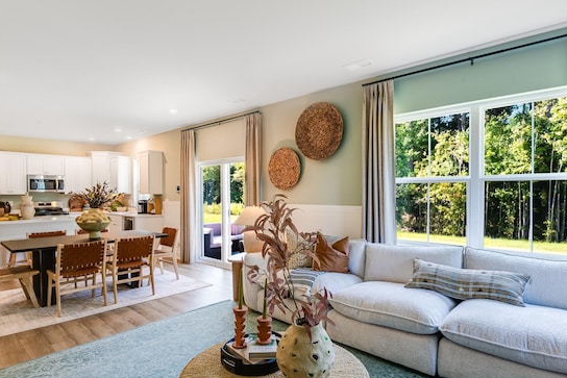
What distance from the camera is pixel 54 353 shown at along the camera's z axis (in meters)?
2.79

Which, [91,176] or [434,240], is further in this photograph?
[91,176]

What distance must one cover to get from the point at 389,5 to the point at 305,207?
110 inches

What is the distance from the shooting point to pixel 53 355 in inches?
108

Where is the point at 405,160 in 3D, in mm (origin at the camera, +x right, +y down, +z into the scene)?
(1470, -340, 3946)

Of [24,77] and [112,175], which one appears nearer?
[24,77]

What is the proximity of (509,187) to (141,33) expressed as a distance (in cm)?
376

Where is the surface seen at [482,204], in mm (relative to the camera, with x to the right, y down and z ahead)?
(2055, 161, 3415)

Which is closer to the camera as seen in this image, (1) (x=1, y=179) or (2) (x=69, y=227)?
(2) (x=69, y=227)

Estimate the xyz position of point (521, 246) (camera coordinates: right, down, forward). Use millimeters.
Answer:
(2312, 556, 3211)

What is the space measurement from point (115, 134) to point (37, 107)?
2.60 m

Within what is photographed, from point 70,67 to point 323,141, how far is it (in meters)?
3.09

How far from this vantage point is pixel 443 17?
105 inches

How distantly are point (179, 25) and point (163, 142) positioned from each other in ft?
17.0

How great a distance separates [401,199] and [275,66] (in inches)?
84.9

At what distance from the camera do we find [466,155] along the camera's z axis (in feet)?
11.6

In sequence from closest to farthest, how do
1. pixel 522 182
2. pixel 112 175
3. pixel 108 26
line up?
pixel 108 26 < pixel 522 182 < pixel 112 175

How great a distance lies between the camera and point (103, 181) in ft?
28.3

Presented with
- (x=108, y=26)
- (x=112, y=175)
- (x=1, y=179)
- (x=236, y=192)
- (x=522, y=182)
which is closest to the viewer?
(x=108, y=26)

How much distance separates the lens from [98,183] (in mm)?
8436

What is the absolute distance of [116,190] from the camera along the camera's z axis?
8.44 meters

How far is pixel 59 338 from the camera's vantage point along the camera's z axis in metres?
3.09

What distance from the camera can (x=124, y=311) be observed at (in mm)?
3821
